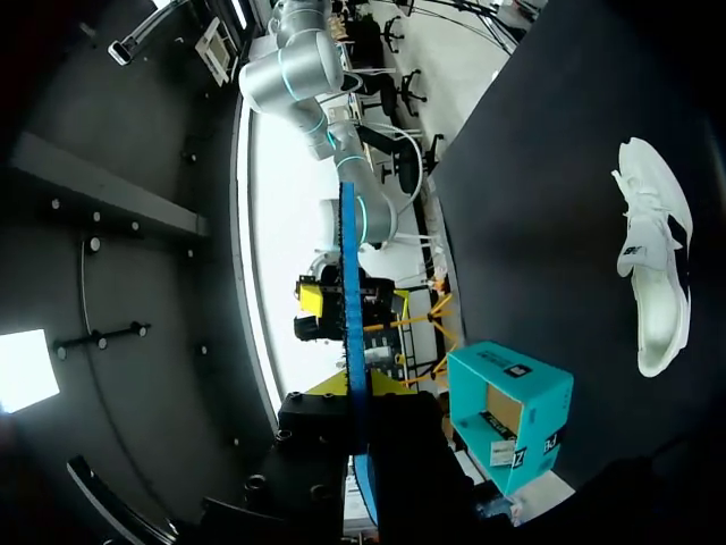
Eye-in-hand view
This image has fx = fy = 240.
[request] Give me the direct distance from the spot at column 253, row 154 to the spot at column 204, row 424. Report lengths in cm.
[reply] approximately 400.0 centimetres
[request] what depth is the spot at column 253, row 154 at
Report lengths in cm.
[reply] approximately 325.4 centimetres
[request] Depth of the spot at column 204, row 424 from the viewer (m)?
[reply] approximately 2.104 metres
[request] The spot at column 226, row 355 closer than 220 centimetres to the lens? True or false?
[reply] false
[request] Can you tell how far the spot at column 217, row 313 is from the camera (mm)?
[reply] approximately 2813 millimetres
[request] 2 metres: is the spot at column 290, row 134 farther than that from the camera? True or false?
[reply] true
